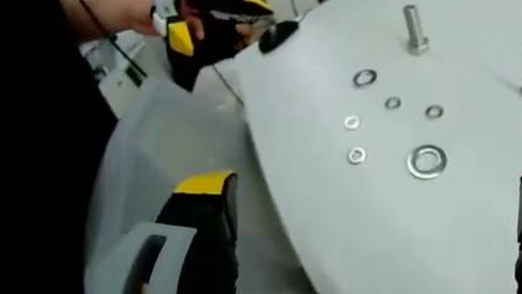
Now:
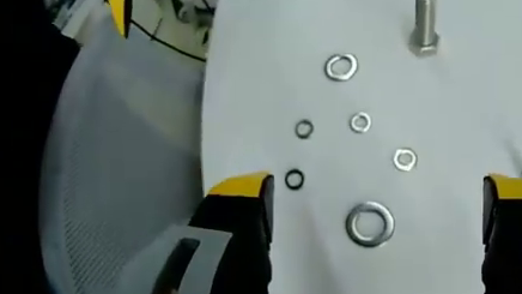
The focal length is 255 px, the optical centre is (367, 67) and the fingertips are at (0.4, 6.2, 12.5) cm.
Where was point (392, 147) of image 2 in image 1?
[422, 109]
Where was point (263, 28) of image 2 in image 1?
[290, 76]
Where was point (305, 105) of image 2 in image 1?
[347, 108]
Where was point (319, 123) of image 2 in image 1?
[361, 115]
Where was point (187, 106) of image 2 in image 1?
[239, 144]
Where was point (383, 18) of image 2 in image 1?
[382, 40]
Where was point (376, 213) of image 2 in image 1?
[428, 153]
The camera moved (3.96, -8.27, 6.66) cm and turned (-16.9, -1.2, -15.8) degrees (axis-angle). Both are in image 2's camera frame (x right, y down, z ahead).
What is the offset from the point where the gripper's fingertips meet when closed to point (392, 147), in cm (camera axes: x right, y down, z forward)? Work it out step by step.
Match in image 1: (422, 109)
Lens distortion: small
Corrected for the turn = (422, 109) rotated by (16.9, 1.2, 15.8) degrees = (424, 48)
Parallax in y = 48 - 147 = -99 px
Pixels from centre = 48 - 67 = -19 px
Depth = (focal length * move down - pixels from centre * move ahead) / parallax = (255 * (-8.27) - (-19) * 6.66) / (-99) = (-2108.85 - (-126.54)) / (-99) = -1982.31 / (-99) = 20.0 cm
Right of the camera ≈ 2.0 cm
Down from the camera ≈ 6.5 cm
Offset = (right, down, depth) - fingertips = (2.0, 6.5, 20.0) - (0.4, 6.2, 12.5) = (1.6, 0.3, 7.5) cm
Between the fingers? no
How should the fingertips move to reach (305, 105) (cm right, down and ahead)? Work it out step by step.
Match in image 1: (347, 108)
Lens distortion: small
Corrected for the turn = (347, 108) rotated by (16.9, 1.2, 15.8) degrees = (352, 27)
Parallax in y = 27 - 105 = -78 px
Pixels from centre = 27 - 67 = -40 px
Depth = (focal length * move down - pixels from centre * move ahead) / parallax = (255 * (-8.27) - (-40) * 6.66) / (-78) = (-2108.85 - (-266.4)) / (-78) = -1842.45 / (-78) = 23.6 cm
Right of the camera ≈ -5.9 cm
Down from the camera ≈ 3.6 cm
Offset = (right, down, depth) - fingertips = (-5.9, 3.6, 23.6) - (0.4, 6.2, 12.5) = (-6.3, -2.6, 11.1) cm
Between the fingers? no
